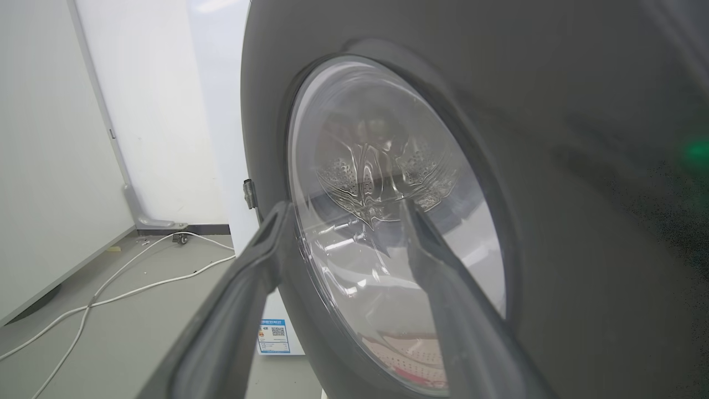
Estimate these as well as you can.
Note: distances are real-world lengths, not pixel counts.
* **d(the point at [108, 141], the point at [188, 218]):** 16.5 inches
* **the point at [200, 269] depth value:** 39.4 inches
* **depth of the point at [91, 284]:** 36.9 inches
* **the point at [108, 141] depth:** 40.6 inches
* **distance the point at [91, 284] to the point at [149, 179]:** 16.7 inches
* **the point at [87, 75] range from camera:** 37.0 inches
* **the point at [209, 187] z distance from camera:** 44.6 inches
